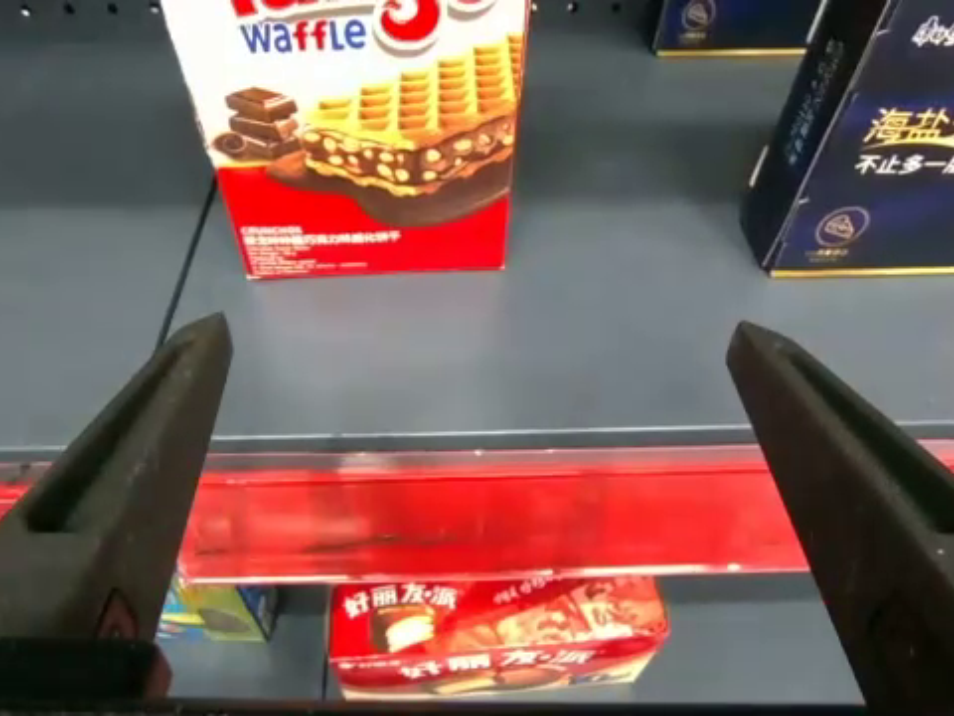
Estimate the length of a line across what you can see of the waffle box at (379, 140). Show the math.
Real size ≈ 9.8 cm
Edge pixels: (203, 140), (515, 140)
Size in the image = 515 - 203 = 312 px
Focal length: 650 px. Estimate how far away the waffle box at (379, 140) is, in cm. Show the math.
Depth = focal length * real size / size in the image = 650 * 9.8 / 312 = 20.4 cm
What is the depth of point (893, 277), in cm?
24.7
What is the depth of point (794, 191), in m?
0.22
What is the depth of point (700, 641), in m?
0.55
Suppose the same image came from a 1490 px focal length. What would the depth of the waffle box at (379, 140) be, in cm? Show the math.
Depth = focal length * real size / size in the image = 1490 * 9.8 / 312 = 46.8 cm
